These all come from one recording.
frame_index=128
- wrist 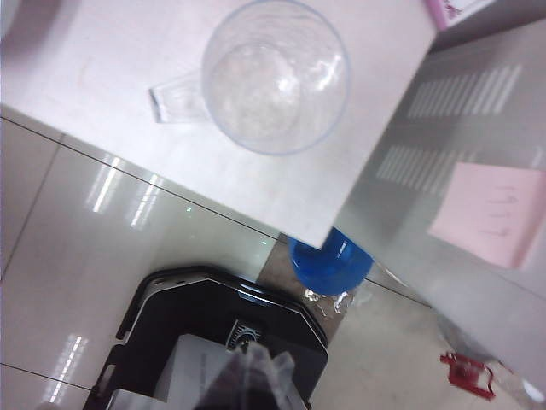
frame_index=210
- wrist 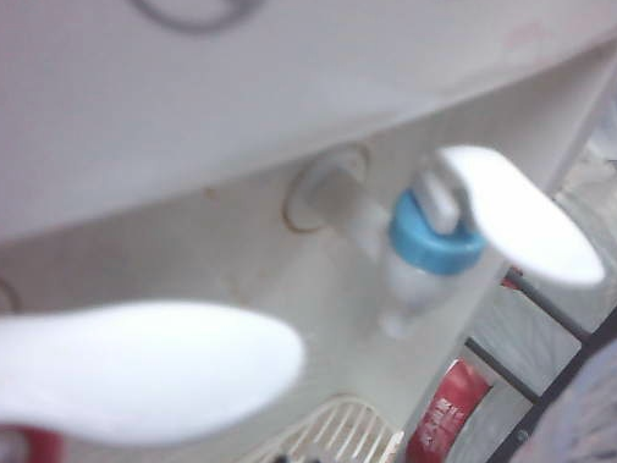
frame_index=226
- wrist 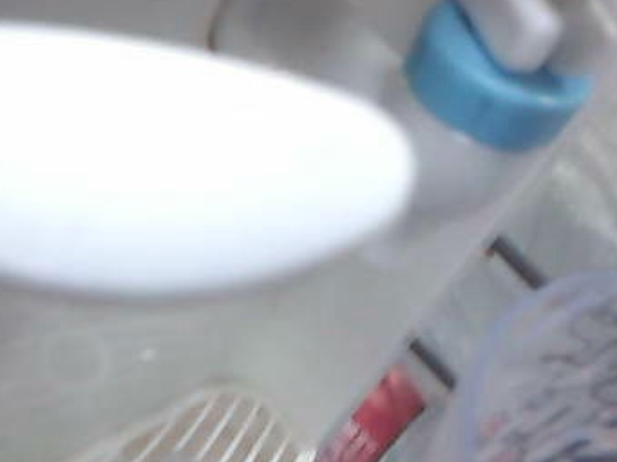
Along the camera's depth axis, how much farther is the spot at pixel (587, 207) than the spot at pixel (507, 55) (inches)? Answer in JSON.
{"value_in": 14.5}
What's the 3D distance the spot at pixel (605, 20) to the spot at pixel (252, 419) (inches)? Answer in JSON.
{"value_in": 8.3}
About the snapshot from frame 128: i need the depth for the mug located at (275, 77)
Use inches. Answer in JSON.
{"value_in": 11.4}
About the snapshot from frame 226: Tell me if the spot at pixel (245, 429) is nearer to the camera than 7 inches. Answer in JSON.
{"value": false}
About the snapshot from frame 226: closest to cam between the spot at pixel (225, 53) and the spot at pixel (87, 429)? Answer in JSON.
{"value": "spot at pixel (225, 53)"}
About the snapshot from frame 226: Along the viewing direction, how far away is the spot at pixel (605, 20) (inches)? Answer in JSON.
{"value_in": 4.3}
